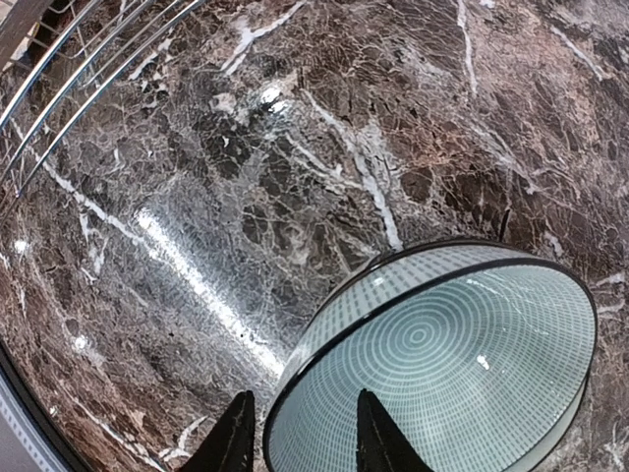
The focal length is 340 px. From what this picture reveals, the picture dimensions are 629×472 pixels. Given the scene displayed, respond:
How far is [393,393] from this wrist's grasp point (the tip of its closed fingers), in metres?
0.053

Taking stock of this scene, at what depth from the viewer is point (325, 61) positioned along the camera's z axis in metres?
0.160

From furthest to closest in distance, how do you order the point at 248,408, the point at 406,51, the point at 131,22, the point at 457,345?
the point at 131,22 → the point at 406,51 → the point at 457,345 → the point at 248,408

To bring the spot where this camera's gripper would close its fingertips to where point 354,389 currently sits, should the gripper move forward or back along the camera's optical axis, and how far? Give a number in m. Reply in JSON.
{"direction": "forward", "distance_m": 0.030}

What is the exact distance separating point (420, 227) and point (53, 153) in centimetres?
26.3

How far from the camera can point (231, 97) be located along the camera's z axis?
172 millimetres

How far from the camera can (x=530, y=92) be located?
0.138 metres

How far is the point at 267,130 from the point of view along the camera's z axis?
16.9 centimetres

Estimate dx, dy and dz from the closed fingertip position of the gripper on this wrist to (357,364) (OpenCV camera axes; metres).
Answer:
(0.020, -0.003, 0.030)

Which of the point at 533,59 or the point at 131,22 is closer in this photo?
the point at 533,59

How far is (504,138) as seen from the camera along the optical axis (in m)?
0.143

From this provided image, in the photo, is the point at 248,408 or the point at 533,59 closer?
the point at 248,408

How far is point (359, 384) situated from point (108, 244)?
0.577ft

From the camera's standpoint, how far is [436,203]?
0.504 ft

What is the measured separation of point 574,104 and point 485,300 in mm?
126

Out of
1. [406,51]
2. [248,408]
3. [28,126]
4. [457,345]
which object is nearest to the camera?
[248,408]

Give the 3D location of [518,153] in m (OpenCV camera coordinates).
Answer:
(0.107, -0.041, 0.142)

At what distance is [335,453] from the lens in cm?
10.5

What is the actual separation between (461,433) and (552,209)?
0.117m

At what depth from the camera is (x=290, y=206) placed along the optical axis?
16.9 cm

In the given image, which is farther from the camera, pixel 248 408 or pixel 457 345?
pixel 457 345

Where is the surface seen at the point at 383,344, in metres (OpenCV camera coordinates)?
(0.030, 0.042, 0.124)

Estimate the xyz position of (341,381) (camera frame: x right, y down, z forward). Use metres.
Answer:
(0.014, 0.055, 0.119)

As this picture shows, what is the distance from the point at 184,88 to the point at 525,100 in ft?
0.624

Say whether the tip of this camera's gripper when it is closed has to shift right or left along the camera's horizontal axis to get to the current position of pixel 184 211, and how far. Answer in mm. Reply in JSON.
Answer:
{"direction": "left", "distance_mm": 69}

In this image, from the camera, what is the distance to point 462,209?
5.94 inches

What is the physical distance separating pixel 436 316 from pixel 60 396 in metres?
0.313
